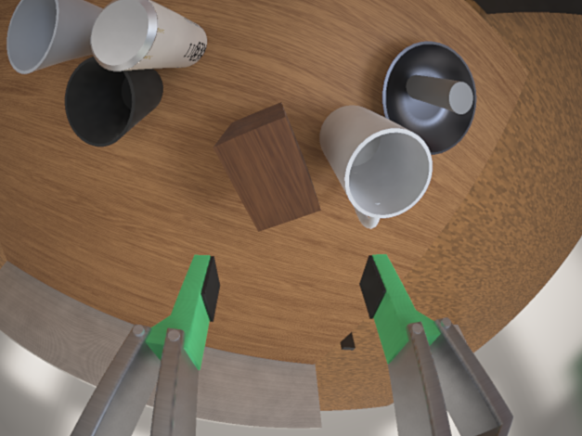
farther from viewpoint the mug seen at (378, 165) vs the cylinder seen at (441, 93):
mug
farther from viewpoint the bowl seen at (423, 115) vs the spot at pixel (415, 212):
spot at pixel (415, 212)
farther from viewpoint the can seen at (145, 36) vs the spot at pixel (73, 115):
spot at pixel (73, 115)
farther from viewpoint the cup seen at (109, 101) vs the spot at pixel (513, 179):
spot at pixel (513, 179)
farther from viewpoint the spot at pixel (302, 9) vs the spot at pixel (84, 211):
spot at pixel (84, 211)
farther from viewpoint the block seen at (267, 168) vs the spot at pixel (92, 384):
spot at pixel (92, 384)
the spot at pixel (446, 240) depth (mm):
1582
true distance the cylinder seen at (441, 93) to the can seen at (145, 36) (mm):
239
